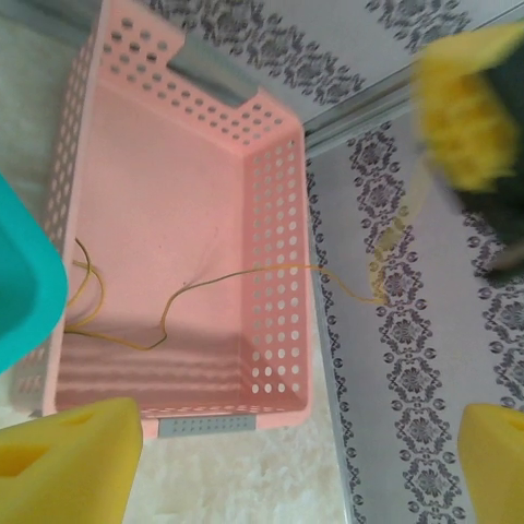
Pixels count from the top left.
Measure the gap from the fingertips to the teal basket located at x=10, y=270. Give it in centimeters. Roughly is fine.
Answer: About 18 centimeters.
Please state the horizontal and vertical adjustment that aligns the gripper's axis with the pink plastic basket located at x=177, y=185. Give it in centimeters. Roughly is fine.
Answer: Left: 12 centimeters and down: 4 centimeters.
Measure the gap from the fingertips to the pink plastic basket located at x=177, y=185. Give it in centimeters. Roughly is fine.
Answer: About 35 centimeters.
